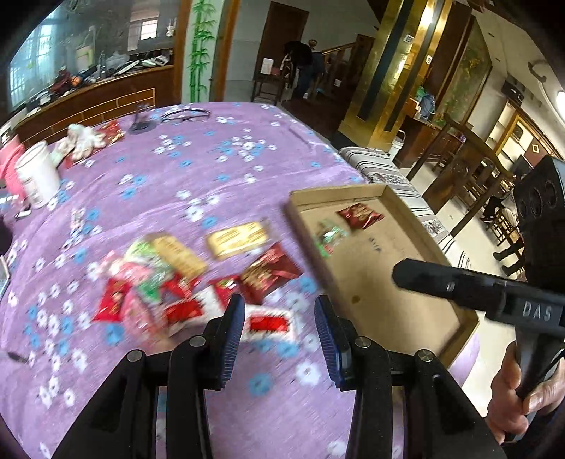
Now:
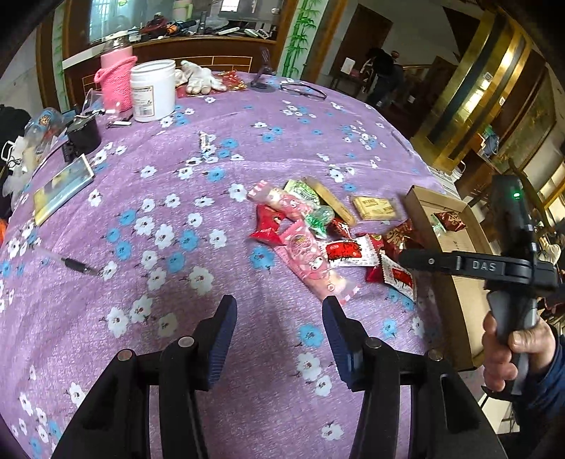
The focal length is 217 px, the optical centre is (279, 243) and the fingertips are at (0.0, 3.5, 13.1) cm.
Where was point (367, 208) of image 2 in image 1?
[223, 244]
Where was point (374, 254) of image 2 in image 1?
[220, 306]
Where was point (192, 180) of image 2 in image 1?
[65, 266]
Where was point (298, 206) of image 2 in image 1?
[133, 274]
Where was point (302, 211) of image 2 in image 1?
[136, 279]
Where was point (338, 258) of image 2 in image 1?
[175, 323]
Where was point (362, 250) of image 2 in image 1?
[204, 306]
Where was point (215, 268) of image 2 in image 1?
[85, 348]
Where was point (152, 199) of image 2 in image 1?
[43, 292]
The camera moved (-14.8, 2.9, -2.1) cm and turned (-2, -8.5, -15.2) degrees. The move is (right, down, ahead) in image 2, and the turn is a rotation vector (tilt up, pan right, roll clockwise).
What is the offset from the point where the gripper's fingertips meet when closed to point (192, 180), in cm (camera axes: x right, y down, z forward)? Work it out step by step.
Match in image 1: (65, 266)
Lens distortion: too large to triangulate
Depth ≈ 24.3 cm
Right of the camera ≈ -10.6 cm
Down from the camera ≈ -7.7 cm
Offset = (right, down, depth) - fingertips = (-10.6, -7.7, 24.3) - (0.0, 3.5, 13.1) = (-10.6, -11.2, 11.2) cm
Would the fingertips close on that exact spot? no
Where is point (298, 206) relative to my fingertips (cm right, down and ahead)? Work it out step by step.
Match in image 1: (133, 274)
Lens distortion: too large to triangulate
Depth ≈ 23.5 cm
Right of the camera = (x - centre x) * depth / focal length = (298 - 279) * 23.5 / 217 = 2.1 cm
Down from the camera = (y - centre y) * depth / focal length = (206 - 243) * 23.5 / 217 = -4.0 cm
Offset = (right, down, depth) - fingertips = (2.1, -4.0, 23.5) - (0.0, 3.5, 13.1) = (2.1, -7.5, 10.4) cm
Would the fingertips close on that exact spot? no
